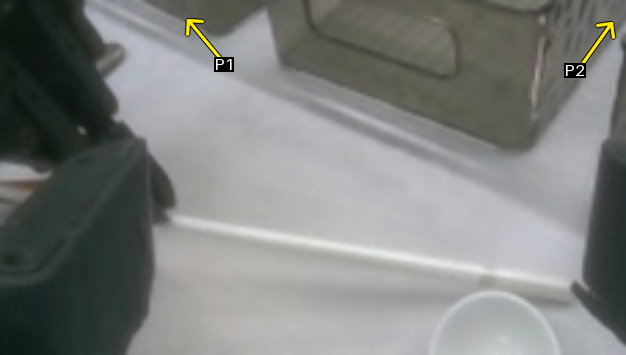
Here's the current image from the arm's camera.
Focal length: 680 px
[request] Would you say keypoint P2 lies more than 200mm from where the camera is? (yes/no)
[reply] yes
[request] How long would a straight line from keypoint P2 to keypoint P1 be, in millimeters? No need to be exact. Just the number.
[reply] 241
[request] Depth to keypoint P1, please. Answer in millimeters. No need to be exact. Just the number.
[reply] 414
